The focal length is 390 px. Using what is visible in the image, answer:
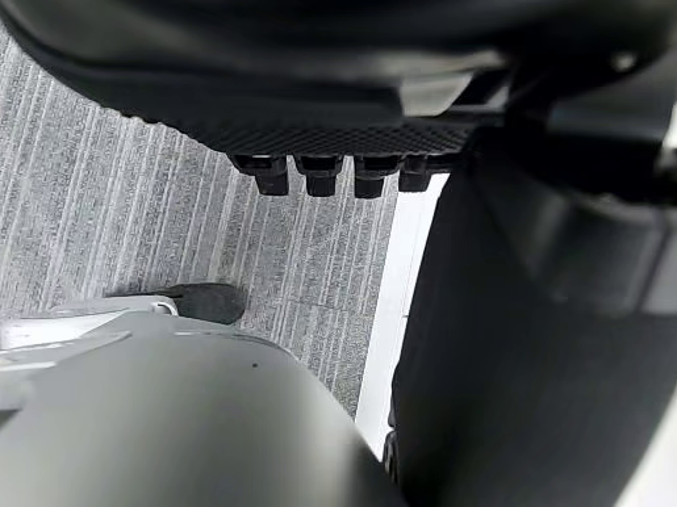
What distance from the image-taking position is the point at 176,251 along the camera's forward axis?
1.865 ft

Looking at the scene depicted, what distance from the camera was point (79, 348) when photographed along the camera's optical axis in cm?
13.9

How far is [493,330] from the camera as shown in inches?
1.99

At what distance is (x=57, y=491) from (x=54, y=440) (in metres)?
0.015

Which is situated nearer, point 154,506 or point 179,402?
point 154,506

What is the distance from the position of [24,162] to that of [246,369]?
601 mm

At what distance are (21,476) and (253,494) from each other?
3.7 cm

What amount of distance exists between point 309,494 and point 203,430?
2.3cm

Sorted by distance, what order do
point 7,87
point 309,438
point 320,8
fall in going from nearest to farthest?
point 320,8 → point 309,438 → point 7,87

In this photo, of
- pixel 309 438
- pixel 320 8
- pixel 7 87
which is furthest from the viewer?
pixel 7 87

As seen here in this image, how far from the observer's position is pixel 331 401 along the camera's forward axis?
3.81 inches

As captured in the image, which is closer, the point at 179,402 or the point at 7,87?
the point at 179,402

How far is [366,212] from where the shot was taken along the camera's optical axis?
65.9cm

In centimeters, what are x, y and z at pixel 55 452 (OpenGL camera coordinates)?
(-4.8, -3.4, -6.6)

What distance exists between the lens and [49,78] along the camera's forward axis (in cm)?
52.4

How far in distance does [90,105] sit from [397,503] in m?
0.641

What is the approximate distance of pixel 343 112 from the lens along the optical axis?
0.198 ft

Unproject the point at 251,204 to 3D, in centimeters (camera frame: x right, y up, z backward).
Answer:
(-13.3, 7.7, -60.1)

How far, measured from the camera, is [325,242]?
0.637 meters

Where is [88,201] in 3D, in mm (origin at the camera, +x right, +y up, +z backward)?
(-344, 72, -536)

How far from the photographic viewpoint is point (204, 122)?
0.222ft

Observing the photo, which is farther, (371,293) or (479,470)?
(371,293)

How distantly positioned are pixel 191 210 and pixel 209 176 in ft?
0.191
